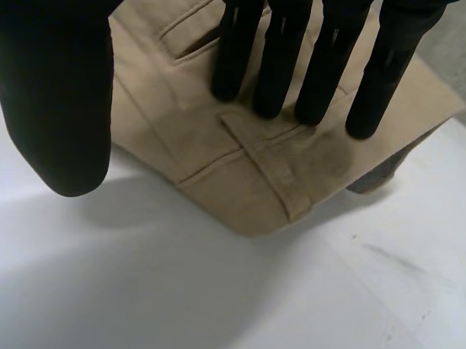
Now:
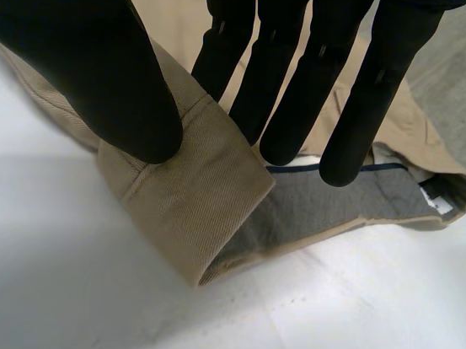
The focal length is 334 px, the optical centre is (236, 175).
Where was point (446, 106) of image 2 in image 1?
[435, 63]
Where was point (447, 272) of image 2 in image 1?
out of view
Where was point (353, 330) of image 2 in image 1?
out of view
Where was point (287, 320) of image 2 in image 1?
[426, 336]
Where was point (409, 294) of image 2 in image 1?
out of view
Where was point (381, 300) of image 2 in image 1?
out of view
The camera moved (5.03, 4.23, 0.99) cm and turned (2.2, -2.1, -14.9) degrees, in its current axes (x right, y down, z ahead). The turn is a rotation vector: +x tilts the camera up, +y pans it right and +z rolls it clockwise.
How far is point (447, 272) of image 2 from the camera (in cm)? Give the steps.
Match in image 1: out of view, so can't triangulate
Estimated depth ≈ 25.8 cm
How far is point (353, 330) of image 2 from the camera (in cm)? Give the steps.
Match in image 1: out of view, so can't triangulate
Estimated depth ≈ 15.7 cm
